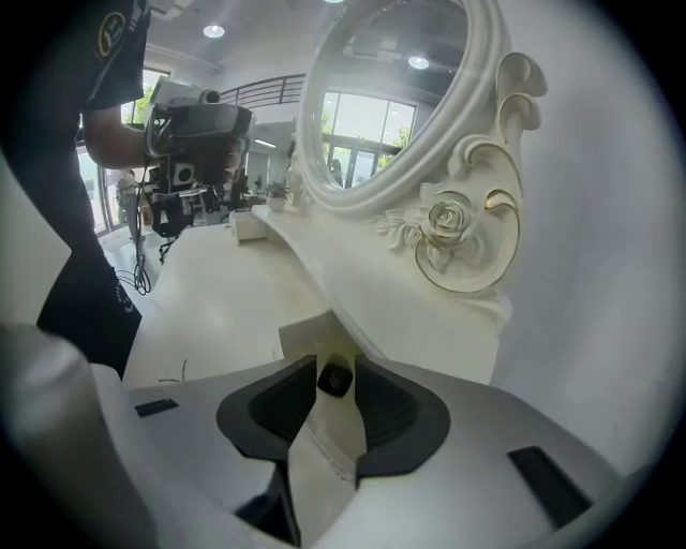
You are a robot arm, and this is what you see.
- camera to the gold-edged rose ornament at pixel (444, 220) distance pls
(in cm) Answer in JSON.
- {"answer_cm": 17}
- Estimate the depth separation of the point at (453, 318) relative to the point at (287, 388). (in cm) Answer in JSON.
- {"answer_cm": 10}
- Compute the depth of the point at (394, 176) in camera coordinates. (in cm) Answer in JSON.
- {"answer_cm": 21}
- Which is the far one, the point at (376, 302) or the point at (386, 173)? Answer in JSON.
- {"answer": "point at (386, 173)"}
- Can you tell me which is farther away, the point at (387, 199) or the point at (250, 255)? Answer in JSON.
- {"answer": "point at (250, 255)"}
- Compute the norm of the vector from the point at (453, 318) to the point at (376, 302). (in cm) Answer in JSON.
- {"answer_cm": 10}
